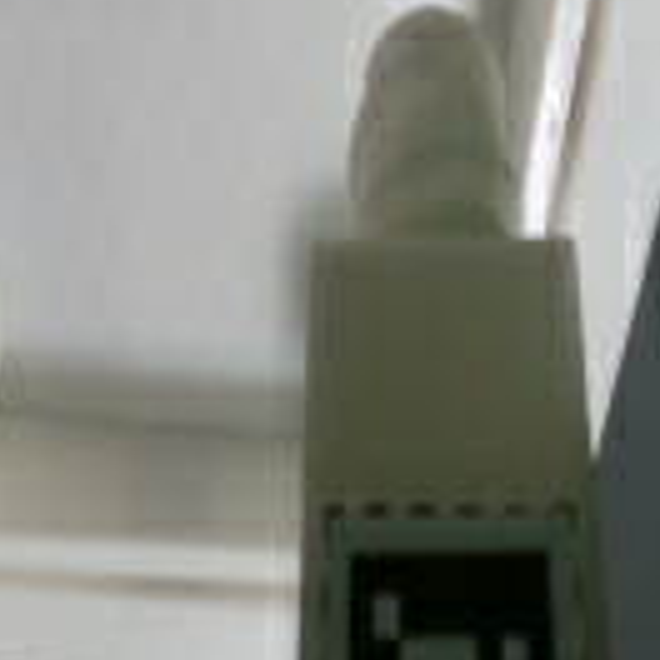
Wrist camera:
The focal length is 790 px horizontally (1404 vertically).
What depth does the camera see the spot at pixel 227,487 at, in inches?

8.2 in

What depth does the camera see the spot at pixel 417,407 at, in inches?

3.2 in

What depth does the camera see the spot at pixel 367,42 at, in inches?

7.1 in

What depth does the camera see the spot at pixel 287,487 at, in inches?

8.2 in

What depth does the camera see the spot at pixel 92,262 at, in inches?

7.8 in

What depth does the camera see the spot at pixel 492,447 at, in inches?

3.1 in

